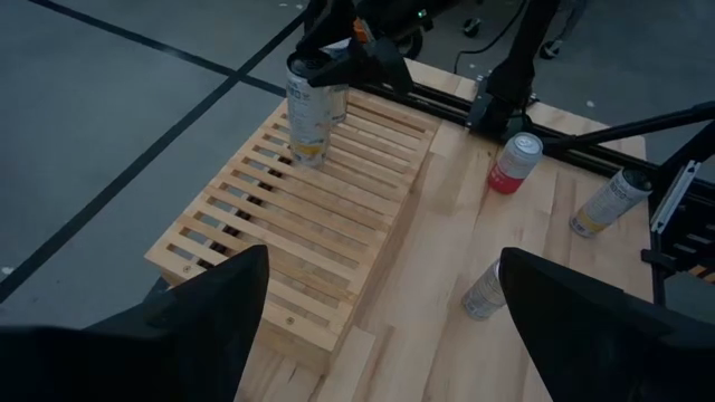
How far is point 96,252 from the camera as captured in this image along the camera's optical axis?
144.3 centimetres

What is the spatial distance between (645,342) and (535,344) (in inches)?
1.29

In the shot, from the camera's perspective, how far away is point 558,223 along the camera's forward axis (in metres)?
0.721

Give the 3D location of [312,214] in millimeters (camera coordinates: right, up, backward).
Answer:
(-63, -14, -483)

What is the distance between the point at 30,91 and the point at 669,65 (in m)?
4.120

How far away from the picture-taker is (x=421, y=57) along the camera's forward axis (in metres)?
2.440

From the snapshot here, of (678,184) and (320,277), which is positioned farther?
(678,184)

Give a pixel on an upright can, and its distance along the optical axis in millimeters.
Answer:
(313,106), 439 millimeters

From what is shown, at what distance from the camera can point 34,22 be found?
7.340 feet

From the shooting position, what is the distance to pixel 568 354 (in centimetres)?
7.9

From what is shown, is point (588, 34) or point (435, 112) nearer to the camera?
point (435, 112)

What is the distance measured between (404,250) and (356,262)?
0.220 metres

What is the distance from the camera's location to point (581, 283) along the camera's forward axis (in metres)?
0.081

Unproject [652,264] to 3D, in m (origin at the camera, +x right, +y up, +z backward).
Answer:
(0.563, -0.115, -0.687)

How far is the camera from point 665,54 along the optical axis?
271.6 centimetres

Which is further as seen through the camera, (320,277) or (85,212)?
(85,212)

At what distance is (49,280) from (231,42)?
168.5 centimetres

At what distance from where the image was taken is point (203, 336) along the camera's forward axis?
0.223ft
